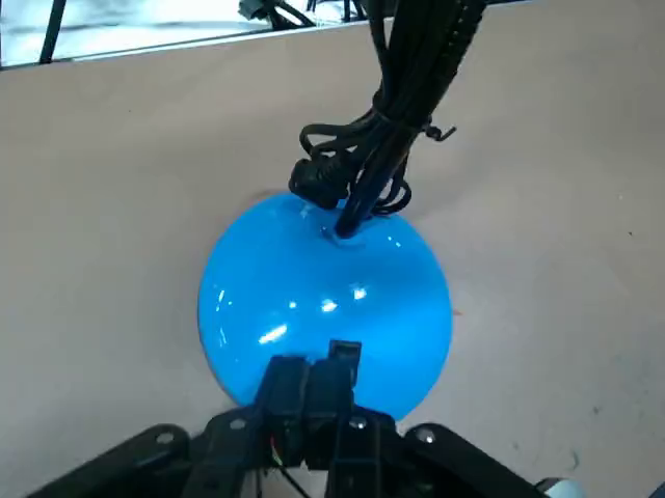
Camera distance of the spot at x=298, y=344 (centimeters)?
20.5
How far would I have to move to get from the spot at x=147, y=144 to the spot at x=459, y=277 in a straight line (centimeters)?
20.7
How much farther into the scene does the spot at x=235, y=232 lie than the spot at x=282, y=395 (centimeters)?
10.0
